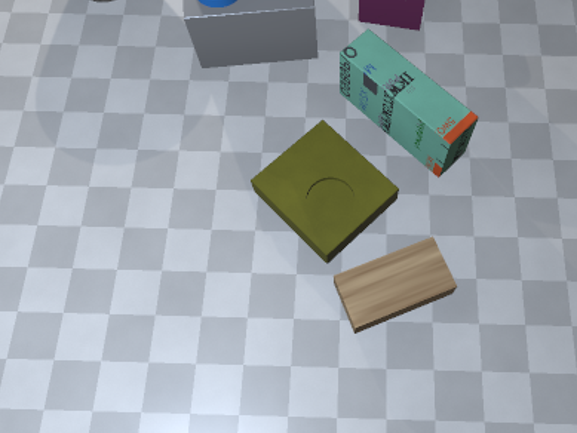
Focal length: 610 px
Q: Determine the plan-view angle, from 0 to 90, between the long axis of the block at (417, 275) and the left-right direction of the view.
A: 20°.
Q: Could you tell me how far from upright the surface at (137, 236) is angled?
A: 90°.
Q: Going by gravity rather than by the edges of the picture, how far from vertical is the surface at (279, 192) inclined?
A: 90°.
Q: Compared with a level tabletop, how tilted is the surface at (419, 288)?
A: 0°.
